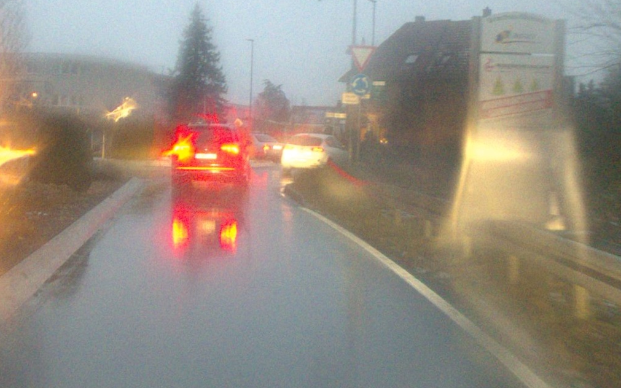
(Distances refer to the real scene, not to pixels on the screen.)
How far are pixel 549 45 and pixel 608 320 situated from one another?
5.23 m

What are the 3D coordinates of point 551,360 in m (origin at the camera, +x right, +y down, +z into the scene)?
(1.67, 1.09, 6.97)

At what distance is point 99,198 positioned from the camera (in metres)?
19.8

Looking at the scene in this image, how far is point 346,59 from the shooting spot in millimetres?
27645

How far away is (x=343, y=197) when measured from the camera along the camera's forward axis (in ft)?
69.8

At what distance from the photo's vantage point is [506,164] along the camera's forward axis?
12898mm

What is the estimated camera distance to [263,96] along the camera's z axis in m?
76.7

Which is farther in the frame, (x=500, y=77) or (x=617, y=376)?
(x=500, y=77)

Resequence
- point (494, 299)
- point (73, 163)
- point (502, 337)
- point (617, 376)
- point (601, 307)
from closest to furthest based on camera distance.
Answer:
point (617, 376) → point (502, 337) → point (601, 307) → point (494, 299) → point (73, 163)

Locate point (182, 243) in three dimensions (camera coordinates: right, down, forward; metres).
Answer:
(-3.11, 1.15, 24.20)

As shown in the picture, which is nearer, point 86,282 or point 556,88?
point 556,88

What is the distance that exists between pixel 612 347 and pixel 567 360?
0.66m

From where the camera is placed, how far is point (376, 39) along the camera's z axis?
27.5 meters

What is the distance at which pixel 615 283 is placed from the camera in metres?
6.77

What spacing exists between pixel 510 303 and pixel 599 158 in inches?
112

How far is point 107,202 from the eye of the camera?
61.0 feet

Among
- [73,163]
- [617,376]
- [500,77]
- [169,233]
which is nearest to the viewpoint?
[617,376]

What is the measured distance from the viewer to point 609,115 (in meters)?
11.3

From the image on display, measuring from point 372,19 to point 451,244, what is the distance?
14575 millimetres

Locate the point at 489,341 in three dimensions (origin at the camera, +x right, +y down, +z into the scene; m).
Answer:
(1.33, 1.04, 7.49)

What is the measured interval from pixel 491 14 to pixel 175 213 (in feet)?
43.0

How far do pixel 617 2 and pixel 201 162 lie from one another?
1143 centimetres

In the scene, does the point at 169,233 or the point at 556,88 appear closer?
the point at 556,88
